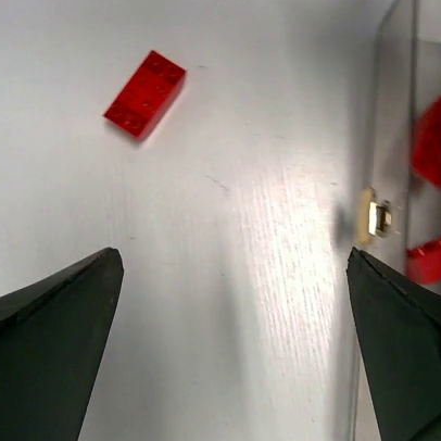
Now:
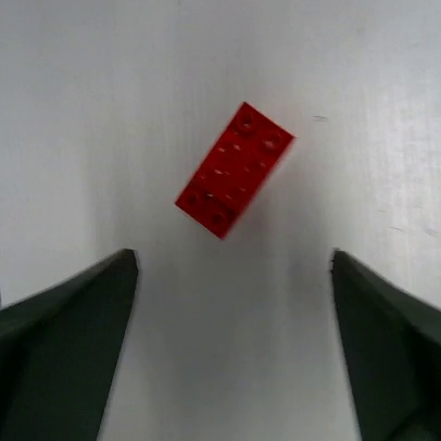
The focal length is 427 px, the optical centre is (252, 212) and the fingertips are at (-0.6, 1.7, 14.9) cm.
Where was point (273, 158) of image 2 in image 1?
[172, 84]
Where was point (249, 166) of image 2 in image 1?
[156, 90]
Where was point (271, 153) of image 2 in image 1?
[171, 82]
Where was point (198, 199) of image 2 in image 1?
[120, 111]
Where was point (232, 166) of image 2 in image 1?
[145, 91]
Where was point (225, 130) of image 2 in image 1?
[139, 68]
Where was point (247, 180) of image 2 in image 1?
[155, 99]
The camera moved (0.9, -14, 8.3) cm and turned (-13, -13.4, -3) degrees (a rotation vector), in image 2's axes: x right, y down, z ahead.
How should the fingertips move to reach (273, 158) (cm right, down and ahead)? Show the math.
Match in image 1: (172, 84)
Lens distortion: small
With the camera's turn undone = (172, 84) rotated by (13, 13.4, 3) degrees = (280, -31)
Shift in y = -31 - 158 = -189 px
Pixels from centre = -31 - 212 = -243 px
Depth = (focal length * move down - pixels from centre * move ahead) / shift = (427 * (-14) - (-243) * 8.3) / (-189) = (-5978 - (-2016.9)) / (-189) = -3961.1 / (-189) = 21.0 cm
Right of the camera = (x - centre x) * depth / focal length = (273 - 252) * 21.0 / 427 = 1.0 cm
Down from the camera = (y - centre y) * depth / focal length = (158 - 212) * 21.0 / 427 = -2.7 cm
Offset = (right, down, depth) - fingertips = (1.0, -2.7, 21.0) - (-0.6, 1.7, 14.9) = (1.6, -4.4, 6.1) cm
Is that point where the fingertips would close? no
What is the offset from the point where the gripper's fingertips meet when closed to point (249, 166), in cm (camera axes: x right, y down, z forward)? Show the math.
Match in image 1: (156, 90)
Lens distortion: small
With the camera's turn undone = (156, 90) rotated by (13, 13.4, 3) degrees = (263, -23)
Shift in y = -23 - 166 = -189 px
Pixels from centre = -23 - 212 = -235 px
Depth = (focal length * move down - pixels from centre * move ahead) / shift = (427 * (-14) - (-235) * 8.3) / (-189) = (-5978 - (-1950.5)) / (-189) = -4027.5 / (-189) = 21.3 cm
Right of the camera = (x - centre x) * depth / focal length = (249 - 252) * 21.3 / 427 = -0.1 cm
Down from the camera = (y - centre y) * depth / focal length = (166 - 212) * 21.3 / 427 = -2.3 cm
Offset = (right, down, depth) - fingertips = (-0.1, -2.3, 21.3) - (-0.6, 1.7, 14.9) = (0.5, -4.0, 6.4) cm
Is that point where the fingertips would close? no
